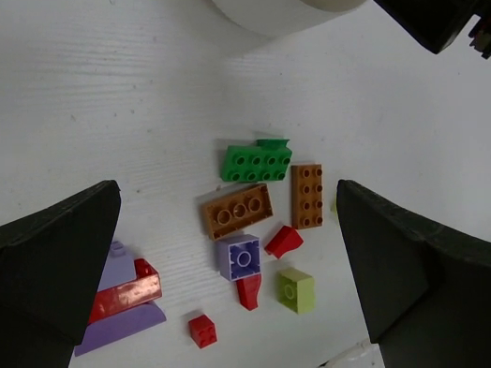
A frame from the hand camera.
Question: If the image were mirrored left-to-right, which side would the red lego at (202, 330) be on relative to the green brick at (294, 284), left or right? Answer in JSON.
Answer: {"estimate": "right"}

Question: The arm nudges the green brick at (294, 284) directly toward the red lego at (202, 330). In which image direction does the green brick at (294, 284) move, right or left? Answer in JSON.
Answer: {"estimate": "left"}

